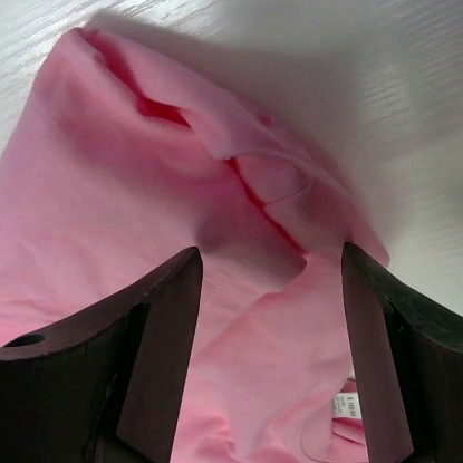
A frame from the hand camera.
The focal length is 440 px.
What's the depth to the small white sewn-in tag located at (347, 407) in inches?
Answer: 10.0
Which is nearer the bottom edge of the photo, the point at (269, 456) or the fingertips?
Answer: the point at (269, 456)
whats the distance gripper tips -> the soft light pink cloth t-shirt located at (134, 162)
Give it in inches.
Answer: 2.2
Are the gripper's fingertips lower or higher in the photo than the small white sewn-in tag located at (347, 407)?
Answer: higher
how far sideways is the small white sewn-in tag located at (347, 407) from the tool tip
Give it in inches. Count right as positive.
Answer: 1.6
